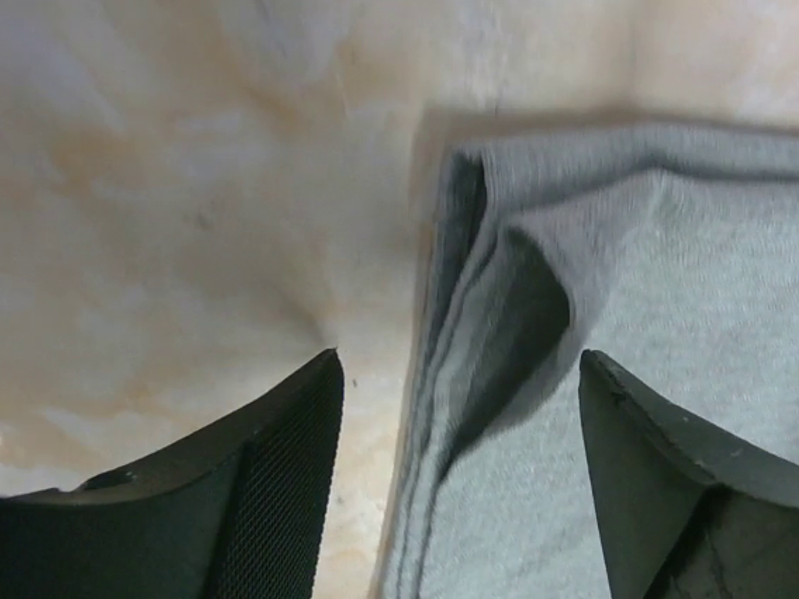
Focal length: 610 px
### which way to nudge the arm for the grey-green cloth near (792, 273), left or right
Right.

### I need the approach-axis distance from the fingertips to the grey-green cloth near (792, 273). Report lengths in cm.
4.7 cm.

